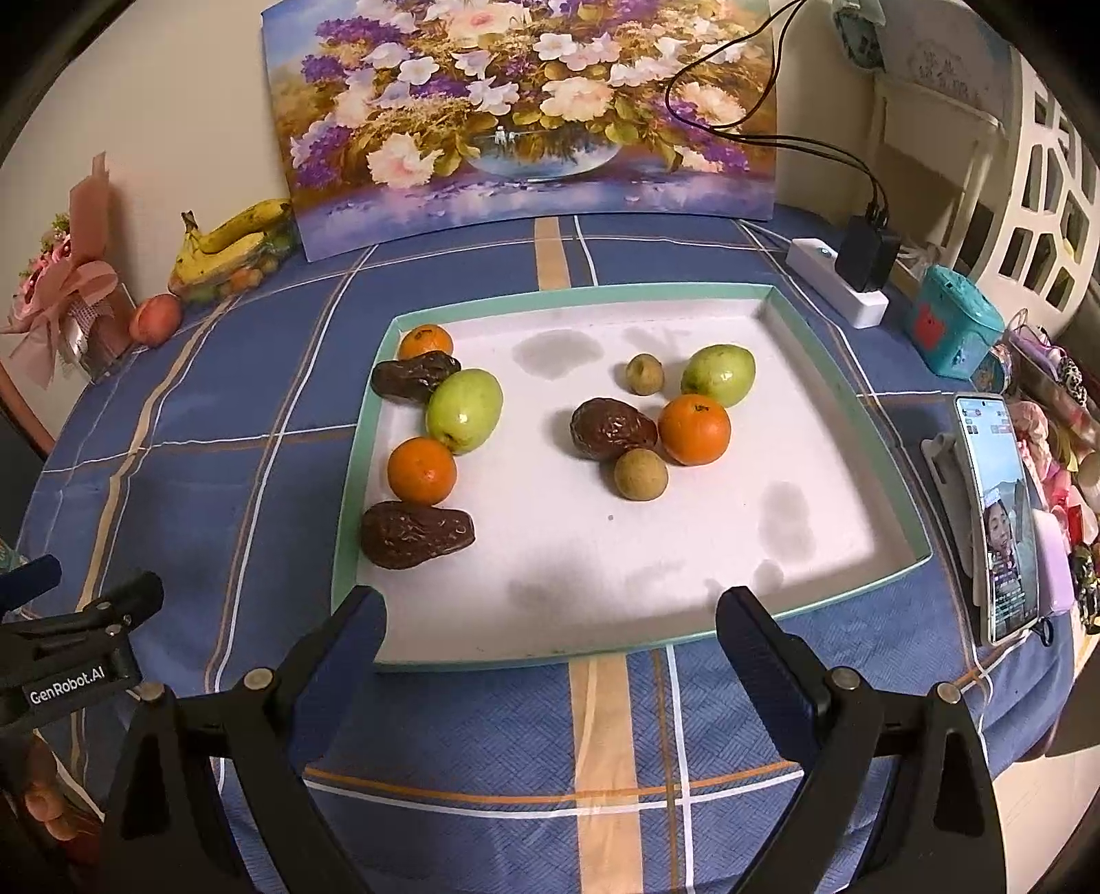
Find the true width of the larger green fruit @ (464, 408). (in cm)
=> I'd say 3.8 cm.
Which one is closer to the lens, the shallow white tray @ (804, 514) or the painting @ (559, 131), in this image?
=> Should be the shallow white tray.
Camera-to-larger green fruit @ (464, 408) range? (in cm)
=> Its depth is about 21.2 cm.
